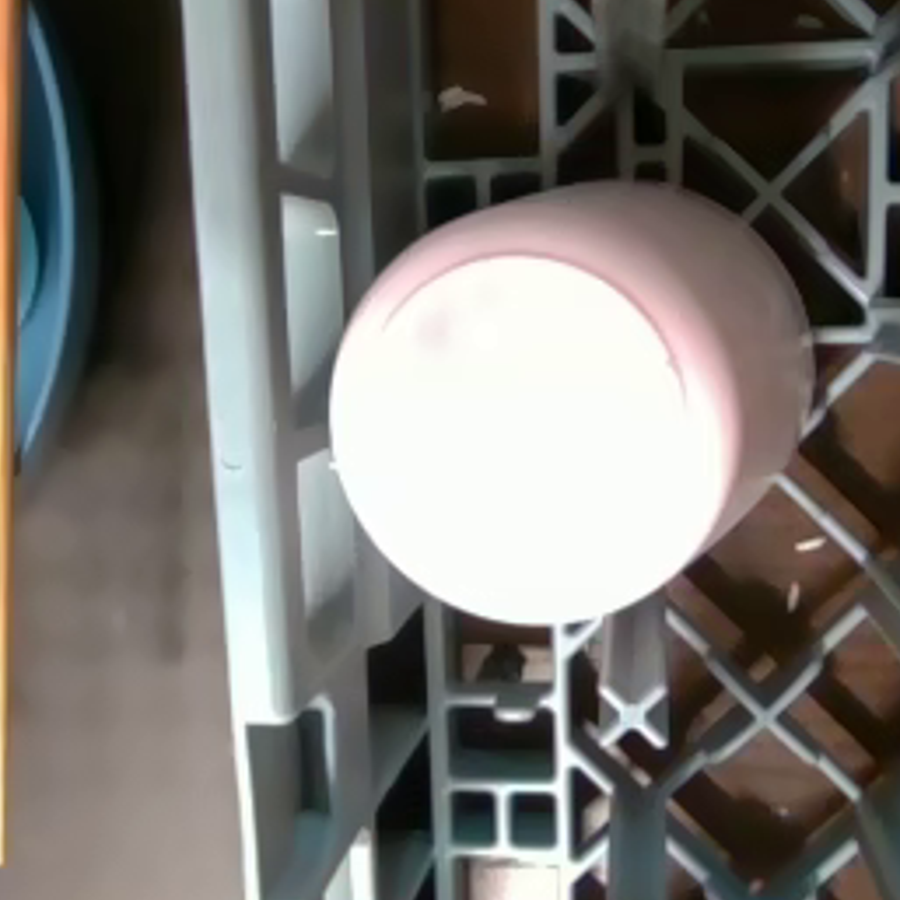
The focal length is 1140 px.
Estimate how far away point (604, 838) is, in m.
0.259
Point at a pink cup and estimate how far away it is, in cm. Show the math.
Pixel: (565, 397)
Edge pixels: (433, 231), (700, 551)
Apparent span = √((700 - 433)² + (551 - 231)²) = 417 px
Actual span ≈ 5.5 cm
Distance = focal length × actual span / apparent span = 1140 × 5.5 / 417 = 15.0 cm
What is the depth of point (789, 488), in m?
0.232
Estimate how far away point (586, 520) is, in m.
0.151
